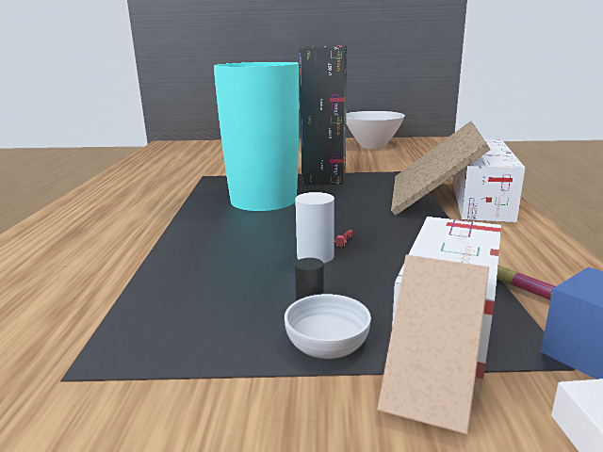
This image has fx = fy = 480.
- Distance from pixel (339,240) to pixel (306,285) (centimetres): 11.2
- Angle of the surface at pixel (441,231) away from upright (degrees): 90
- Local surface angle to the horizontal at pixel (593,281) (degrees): 0
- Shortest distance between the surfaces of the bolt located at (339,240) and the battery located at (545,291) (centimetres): 12.4
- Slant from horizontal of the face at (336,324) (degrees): 0
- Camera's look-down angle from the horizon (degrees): 22
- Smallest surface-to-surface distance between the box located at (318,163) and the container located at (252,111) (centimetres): 3.2
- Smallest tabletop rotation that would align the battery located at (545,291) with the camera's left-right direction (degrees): 52
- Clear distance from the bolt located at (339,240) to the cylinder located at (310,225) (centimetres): 1.1
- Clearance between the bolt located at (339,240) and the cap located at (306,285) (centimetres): 9.1
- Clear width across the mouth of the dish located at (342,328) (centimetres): 4.9
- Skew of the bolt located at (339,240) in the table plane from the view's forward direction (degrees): 30
